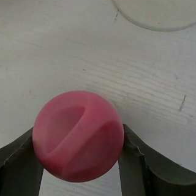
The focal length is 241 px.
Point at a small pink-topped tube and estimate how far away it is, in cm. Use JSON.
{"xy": [78, 144], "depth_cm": 11.1}
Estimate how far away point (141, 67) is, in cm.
22.4
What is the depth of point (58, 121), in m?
0.115
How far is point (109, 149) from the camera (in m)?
0.116
